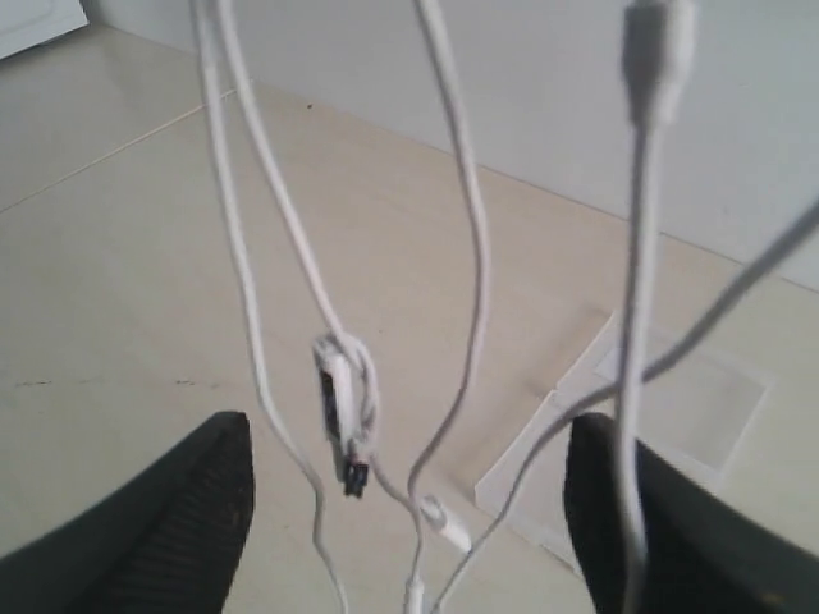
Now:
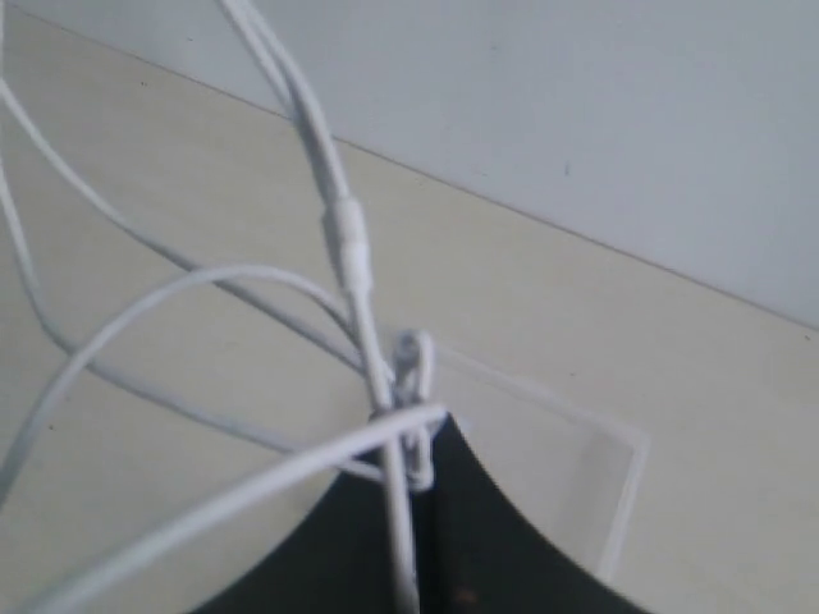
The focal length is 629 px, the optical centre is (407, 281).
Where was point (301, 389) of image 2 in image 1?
[535, 325]
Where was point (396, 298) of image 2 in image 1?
[602, 282]
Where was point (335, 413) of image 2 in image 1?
[558, 340]
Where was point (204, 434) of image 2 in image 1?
[473, 341]
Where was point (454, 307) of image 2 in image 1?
[646, 290]
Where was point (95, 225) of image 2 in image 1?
[407, 227]
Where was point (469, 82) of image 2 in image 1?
[666, 139]
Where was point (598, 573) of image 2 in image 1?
[742, 450]
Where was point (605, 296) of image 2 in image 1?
[765, 294]
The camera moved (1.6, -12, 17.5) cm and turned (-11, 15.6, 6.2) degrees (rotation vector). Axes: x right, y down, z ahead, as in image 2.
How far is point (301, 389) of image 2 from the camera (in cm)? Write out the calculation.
Match in image 1: (535, 325)
Lens distortion: small
With the camera's turn undone = (535, 325) rotated by (11, -15.6, -6.2) degrees = (359, 199)
Disparity in y = 199 - 389 = -190 px
Pixels from centre = 199 - 281 = -82 px
Depth = (focal length * move down - pixels from centre * move ahead) / disparity = (629 * (-12) - (-82) * 17.5) / (-190) = (-7548 - (-1435)) / (-190) = -6113 / (-190) = 32.2 cm
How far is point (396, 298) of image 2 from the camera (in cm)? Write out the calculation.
Match in image 1: (602, 282)
Lens distortion: small
With the camera's turn undone = (602, 282) rotated by (11, -15.6, -6.2) degrees = (419, 150)
Disparity in y = 150 - 298 = -148 px
Pixels from centre = 150 - 281 = -131 px
Depth = (focal length * move down - pixels from centre * move ahead) / disparity = (629 * (-12) - (-131) * 17.5) / (-148) = (-7548 - (-2292.5)) / (-148) = -5255.5 / (-148) = 35.5 cm
